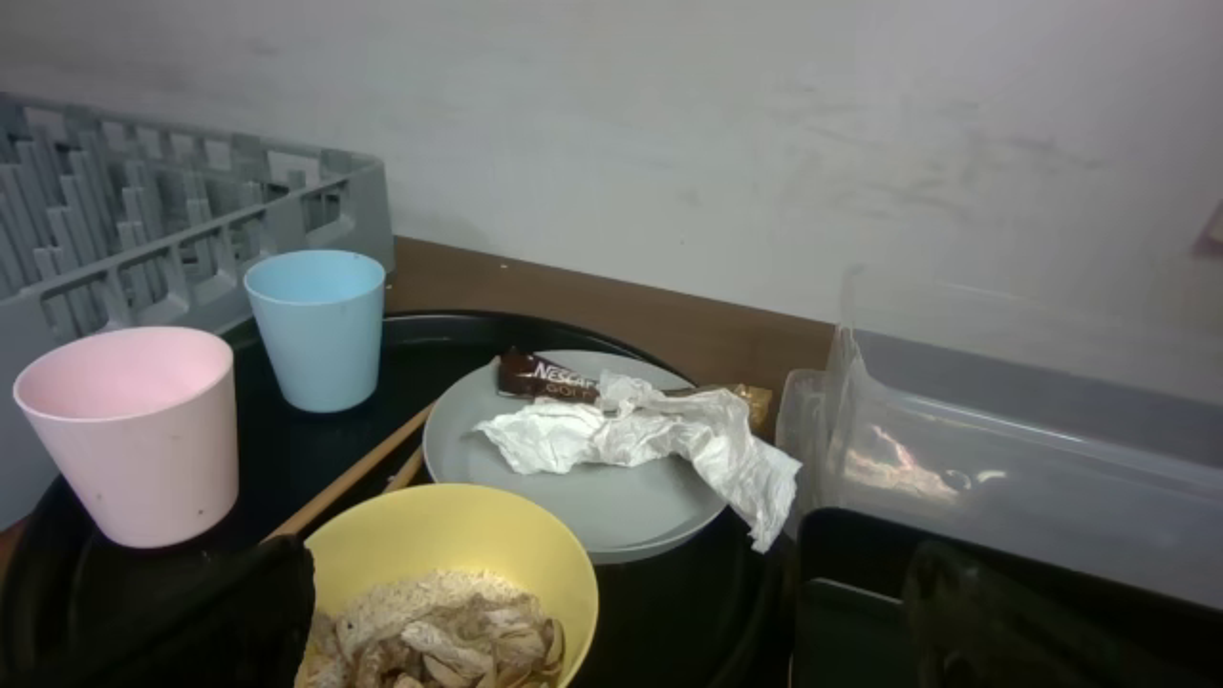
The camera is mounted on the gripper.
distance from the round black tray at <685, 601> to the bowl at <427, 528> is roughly 12.6 cm
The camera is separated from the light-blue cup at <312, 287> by 39.8 cm.
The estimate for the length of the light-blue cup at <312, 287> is 10.3 cm.
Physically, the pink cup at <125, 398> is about 10.0 cm in length.
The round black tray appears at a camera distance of 29.6 cm.
